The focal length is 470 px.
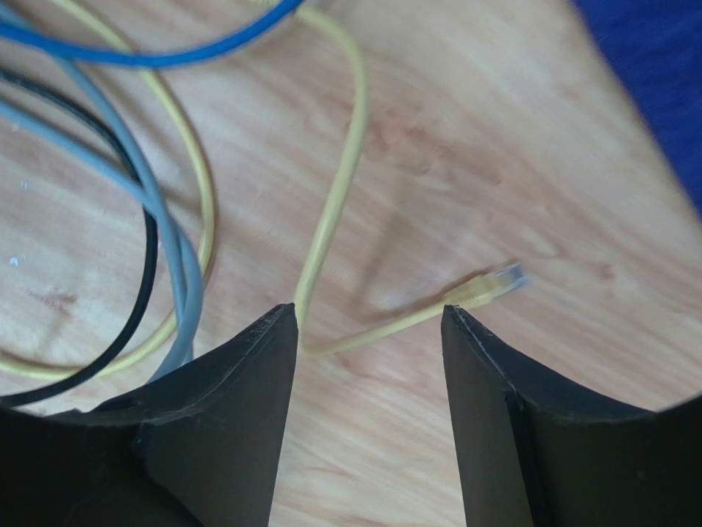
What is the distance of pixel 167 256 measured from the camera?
24.3 cm

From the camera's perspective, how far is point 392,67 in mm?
225

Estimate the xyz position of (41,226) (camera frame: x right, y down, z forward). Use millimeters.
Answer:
(-156, -19, 242)

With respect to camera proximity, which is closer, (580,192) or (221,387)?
(221,387)

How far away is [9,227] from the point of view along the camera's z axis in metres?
0.242

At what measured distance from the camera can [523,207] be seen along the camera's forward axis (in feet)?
0.798

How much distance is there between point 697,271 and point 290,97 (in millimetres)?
239

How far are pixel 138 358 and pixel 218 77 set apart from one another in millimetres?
152

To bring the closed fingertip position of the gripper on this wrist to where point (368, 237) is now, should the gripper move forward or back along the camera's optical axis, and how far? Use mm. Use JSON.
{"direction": "forward", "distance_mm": 97}

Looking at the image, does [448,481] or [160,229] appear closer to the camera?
[160,229]

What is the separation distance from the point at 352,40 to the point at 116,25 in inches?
4.28

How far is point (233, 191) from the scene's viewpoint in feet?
0.785

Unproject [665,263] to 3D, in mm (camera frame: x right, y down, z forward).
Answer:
(174, 0, 252)

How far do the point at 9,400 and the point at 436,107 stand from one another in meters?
0.278

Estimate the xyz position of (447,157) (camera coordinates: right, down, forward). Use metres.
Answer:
(0.049, -0.054, 0.236)

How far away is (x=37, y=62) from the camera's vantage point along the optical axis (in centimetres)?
22.3

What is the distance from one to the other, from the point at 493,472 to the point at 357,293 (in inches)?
6.73

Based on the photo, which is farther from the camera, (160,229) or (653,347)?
(653,347)

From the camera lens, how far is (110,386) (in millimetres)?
265

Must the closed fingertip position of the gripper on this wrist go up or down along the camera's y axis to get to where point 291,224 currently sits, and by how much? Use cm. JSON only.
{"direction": "up", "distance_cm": 3.7}

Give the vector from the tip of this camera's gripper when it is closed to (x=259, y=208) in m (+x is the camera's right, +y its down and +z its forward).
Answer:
(-0.051, -0.045, 0.092)

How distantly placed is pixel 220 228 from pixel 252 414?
0.160 m

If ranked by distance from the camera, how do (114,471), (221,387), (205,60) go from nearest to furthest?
(114,471)
(221,387)
(205,60)

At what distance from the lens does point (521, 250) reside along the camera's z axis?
24.9 centimetres

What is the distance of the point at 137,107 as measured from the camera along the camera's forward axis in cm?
22.9

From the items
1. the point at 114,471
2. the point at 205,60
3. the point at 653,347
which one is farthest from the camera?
the point at 653,347

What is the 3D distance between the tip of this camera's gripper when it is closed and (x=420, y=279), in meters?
0.108
